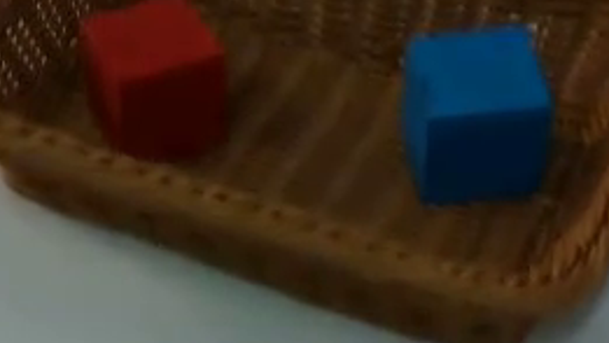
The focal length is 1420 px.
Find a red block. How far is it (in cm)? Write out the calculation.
Position in the image: (150, 57)
Edges: (142, 3), (173, 158)
Span in the image = √((173 − 142)² + (158 − 3)²) = 158 px
Real span ≈ 6.7 cm
Distance from the camera = focal length × real span / span in the image = 1420 × 6.7 / 158 = 60.2 cm
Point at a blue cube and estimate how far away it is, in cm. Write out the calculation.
Position in the image: (477, 99)
Edges: (470, 31), (485, 199)
Span in the image = √((485 − 470)² + (199 − 31)²) = 169 px
Real span ≈ 6.8 cm
Distance from the camera = focal length × real span / span in the image = 1420 × 6.8 / 169 = 57.1 cm
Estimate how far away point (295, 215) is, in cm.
52.1
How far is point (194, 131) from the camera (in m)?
0.612
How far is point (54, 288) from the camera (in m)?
0.588
